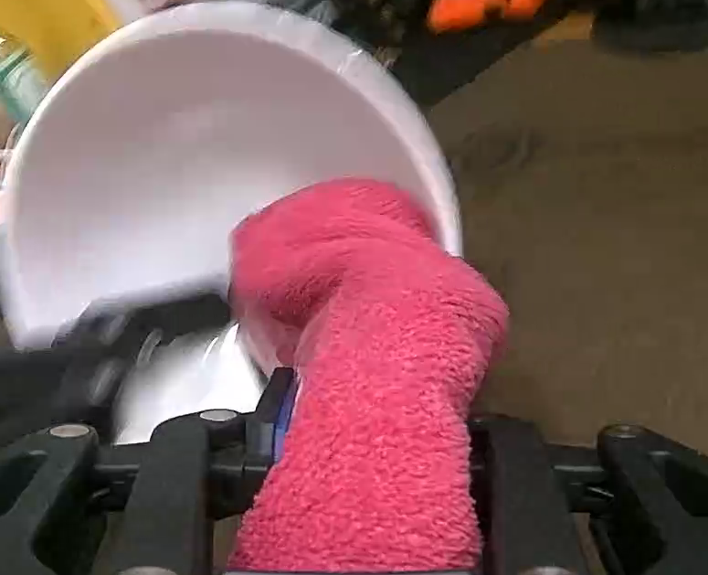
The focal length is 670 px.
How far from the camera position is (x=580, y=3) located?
1.062 feet

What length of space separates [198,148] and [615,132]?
0.15 m

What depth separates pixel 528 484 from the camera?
3.05 inches

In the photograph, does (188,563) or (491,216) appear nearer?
(188,563)

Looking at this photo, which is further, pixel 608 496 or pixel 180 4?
pixel 180 4

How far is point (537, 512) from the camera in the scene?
0.07 meters

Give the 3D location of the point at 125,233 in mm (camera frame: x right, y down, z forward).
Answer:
(-69, -16, 199)

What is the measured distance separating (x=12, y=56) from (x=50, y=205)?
0.43 meters

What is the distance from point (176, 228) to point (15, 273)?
5.2 cm

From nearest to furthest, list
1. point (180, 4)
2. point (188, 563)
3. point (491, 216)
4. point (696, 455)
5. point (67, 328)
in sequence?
1. point (188, 563)
2. point (696, 455)
3. point (67, 328)
4. point (491, 216)
5. point (180, 4)

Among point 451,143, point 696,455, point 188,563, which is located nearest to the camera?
point 188,563

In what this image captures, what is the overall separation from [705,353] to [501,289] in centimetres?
7.3

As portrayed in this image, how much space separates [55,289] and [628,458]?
166 mm

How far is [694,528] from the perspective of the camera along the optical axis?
0.06m

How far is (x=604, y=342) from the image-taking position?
0.572 feet

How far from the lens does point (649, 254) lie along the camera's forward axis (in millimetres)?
188

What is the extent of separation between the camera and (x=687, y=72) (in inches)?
9.43

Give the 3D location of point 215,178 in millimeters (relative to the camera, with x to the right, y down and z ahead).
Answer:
(-41, -32, 196)

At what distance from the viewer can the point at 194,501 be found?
0.242ft

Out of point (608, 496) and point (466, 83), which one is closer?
point (608, 496)

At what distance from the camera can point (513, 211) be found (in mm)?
237

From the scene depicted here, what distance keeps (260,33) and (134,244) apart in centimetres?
7.8

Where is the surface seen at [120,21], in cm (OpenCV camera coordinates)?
(-18.1, -20.1, 47.3)
